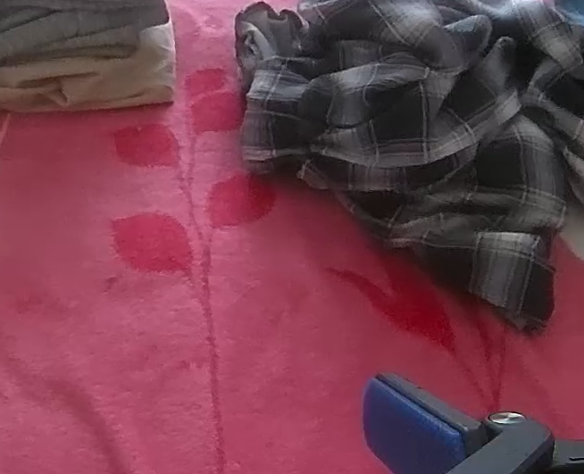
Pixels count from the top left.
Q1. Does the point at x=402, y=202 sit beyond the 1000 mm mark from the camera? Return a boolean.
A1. False

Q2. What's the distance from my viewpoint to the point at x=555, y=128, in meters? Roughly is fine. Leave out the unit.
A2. 0.41

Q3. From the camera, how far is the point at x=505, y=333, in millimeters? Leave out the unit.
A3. 363

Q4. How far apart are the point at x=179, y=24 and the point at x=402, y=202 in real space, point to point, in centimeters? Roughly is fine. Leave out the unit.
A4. 27

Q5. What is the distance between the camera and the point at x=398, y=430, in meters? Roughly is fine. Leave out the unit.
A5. 0.13

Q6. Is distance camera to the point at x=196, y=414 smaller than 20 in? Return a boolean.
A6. True

